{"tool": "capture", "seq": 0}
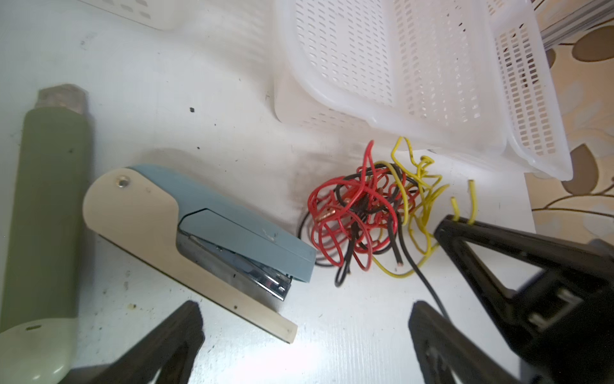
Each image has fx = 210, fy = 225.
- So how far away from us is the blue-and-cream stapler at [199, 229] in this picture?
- 13.8 cm
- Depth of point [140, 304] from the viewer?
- 14.4 cm
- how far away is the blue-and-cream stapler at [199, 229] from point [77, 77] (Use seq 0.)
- 13.3 cm
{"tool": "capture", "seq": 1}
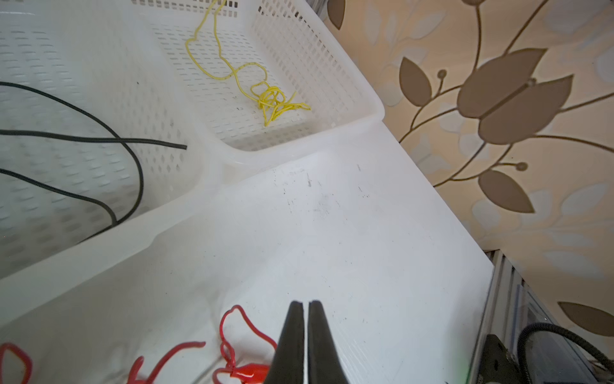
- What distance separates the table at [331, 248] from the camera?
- 29.0 cm
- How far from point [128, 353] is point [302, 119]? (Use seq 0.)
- 16.9 cm
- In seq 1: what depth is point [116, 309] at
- 17.4 cm
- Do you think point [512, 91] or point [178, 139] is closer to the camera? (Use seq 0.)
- point [178, 139]
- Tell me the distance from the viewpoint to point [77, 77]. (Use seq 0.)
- 14.9 cm
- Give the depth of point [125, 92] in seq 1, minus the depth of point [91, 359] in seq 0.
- 6.9 cm
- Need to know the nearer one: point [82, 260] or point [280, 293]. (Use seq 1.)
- point [82, 260]
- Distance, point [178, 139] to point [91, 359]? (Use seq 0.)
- 14.4 cm
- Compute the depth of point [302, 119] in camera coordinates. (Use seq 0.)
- 18.7 cm
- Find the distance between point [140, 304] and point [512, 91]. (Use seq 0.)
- 62.5 cm
